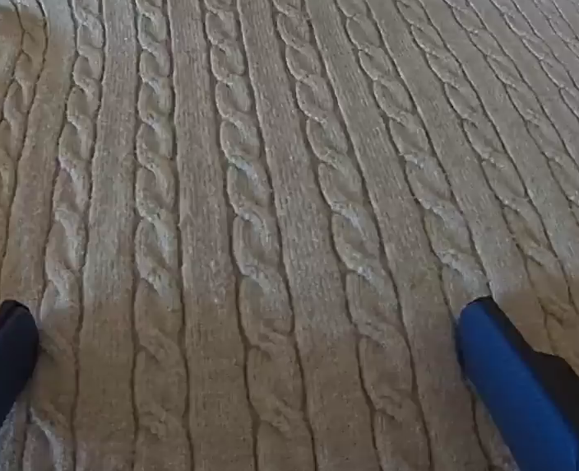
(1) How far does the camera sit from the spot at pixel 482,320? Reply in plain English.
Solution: The spot at pixel 482,320 is at a depth of 9.9 cm.
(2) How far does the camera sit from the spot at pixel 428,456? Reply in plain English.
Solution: The spot at pixel 428,456 is at a depth of 9.4 cm.
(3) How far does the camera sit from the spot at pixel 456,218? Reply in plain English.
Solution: The spot at pixel 456,218 is at a depth of 12.9 cm.
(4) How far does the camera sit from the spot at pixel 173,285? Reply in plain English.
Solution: The spot at pixel 173,285 is at a depth of 11.2 cm.
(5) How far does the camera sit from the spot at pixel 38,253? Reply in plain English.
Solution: The spot at pixel 38,253 is at a depth of 11.2 cm.
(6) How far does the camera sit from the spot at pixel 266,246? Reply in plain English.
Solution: The spot at pixel 266,246 is at a depth of 12.0 cm.
